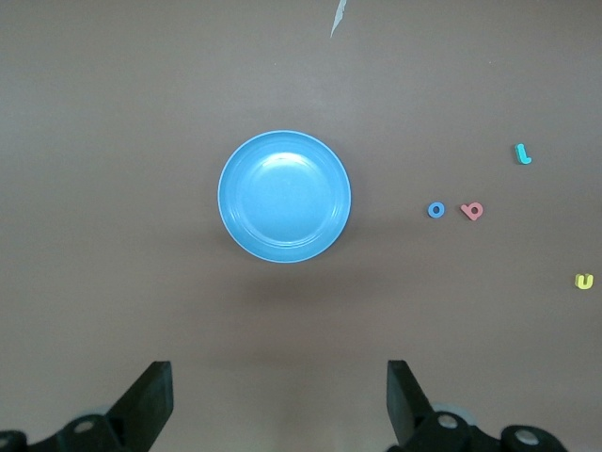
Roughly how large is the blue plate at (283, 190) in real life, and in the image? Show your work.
Actual size ≈ 19.7 cm
Edge pixels: (284, 130), (284, 262)
Apparent size = 262 - 130 = 132 px
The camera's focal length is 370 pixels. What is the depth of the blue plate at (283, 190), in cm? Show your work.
Distance from the camera = focal length * actual size / apparent size = 370 * 19.7 / 132 = 55.2 cm
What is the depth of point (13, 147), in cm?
55.1
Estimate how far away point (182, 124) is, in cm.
54.3
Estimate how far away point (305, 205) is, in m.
0.560
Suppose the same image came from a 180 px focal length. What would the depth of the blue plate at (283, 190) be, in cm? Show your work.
Distance from the camera = focal length * actual size / apparent size = 180 * 19.7 / 132 = 26.9 cm
